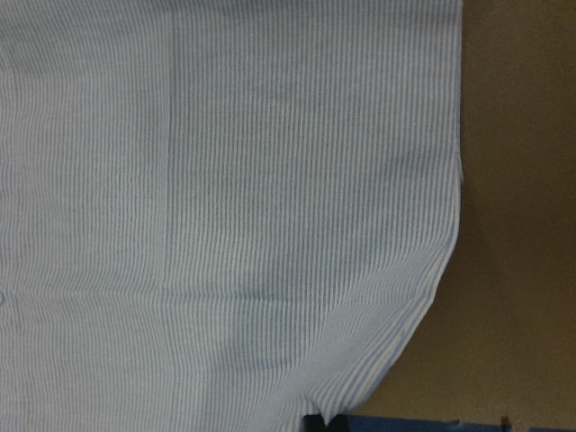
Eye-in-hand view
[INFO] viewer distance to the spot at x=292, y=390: 20 centimeters
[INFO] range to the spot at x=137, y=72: 23 centimeters
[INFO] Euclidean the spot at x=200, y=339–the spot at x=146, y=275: 5 centimeters
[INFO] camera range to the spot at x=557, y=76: 20 centimeters
